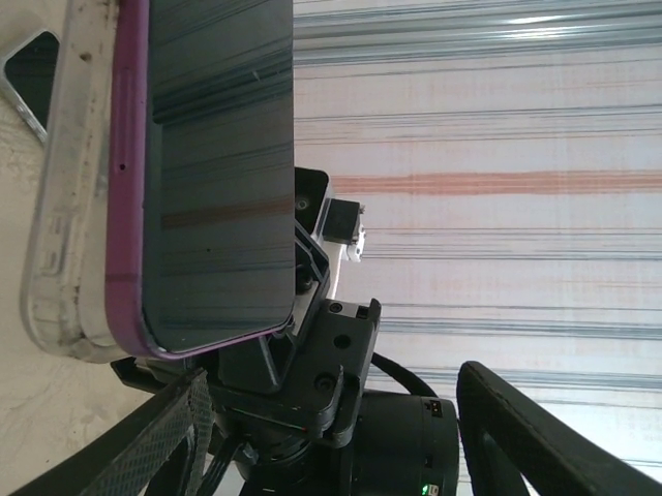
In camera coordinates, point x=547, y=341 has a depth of 23.6 in.
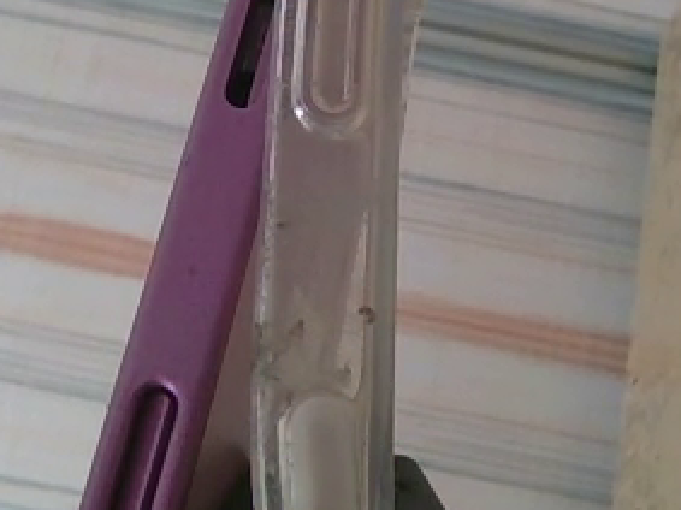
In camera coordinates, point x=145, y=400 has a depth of 3.4 in.
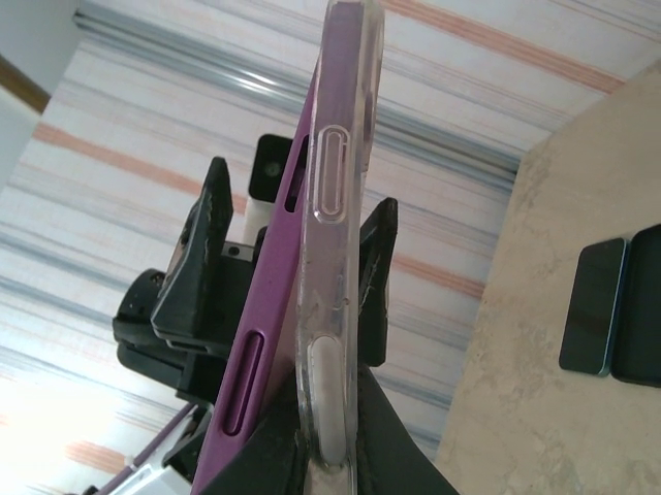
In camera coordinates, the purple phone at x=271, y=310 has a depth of 3.5 in.
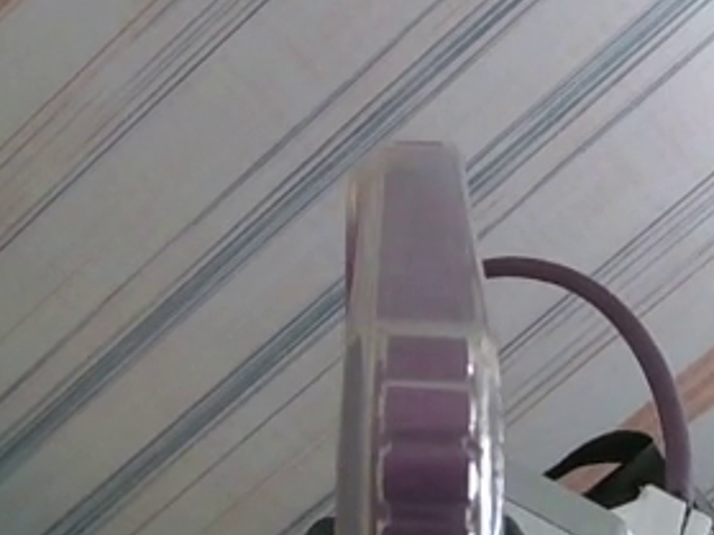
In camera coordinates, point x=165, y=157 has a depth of 26.0 in.
